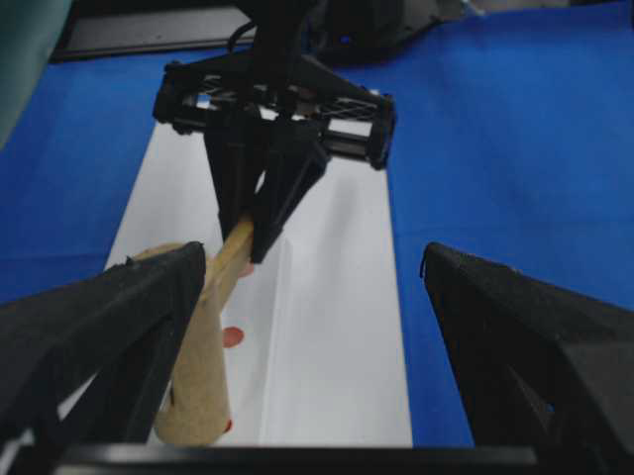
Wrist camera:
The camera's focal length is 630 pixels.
[request] What's the distance to pixel x=127, y=179 from the camera position in inches? A rough figure will do. Spell it out.
[reply] Twenty-two inches.
[request] distance from camera to pixel x=280, y=161 in inches? A rough figure will do. Spell it out.
[reply] Thirteen inches.
[request] So how far away from us is pixel x=539, y=349 in this picture in inches? A rough figure will do. Spell it out.
[reply] Four inches.
[request] How far into the scene is pixel x=330, y=168, counting from the camera in inches? A rough figure will do. Spell it out.
[reply] Twenty-two inches.
